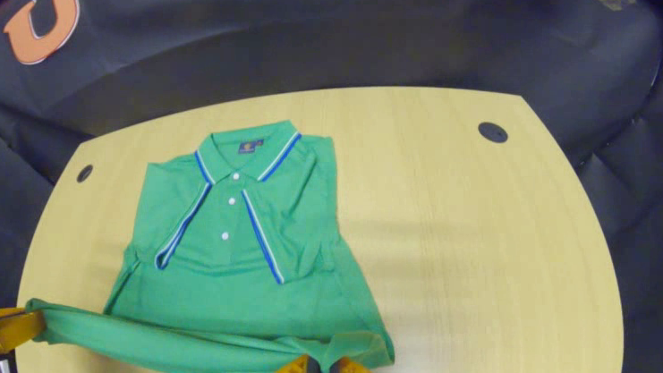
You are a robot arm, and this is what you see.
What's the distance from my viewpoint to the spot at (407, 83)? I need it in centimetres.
Maybe 53.1cm.

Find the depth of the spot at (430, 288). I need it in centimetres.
About 28.5cm.

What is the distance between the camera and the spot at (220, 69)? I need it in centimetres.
The camera is 48.1cm from the spot at (220, 69).

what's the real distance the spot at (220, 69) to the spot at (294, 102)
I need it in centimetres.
They're about 16.4cm apart.

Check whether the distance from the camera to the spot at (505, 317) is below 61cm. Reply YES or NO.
YES

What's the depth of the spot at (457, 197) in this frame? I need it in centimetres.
I'd say 36.5cm.

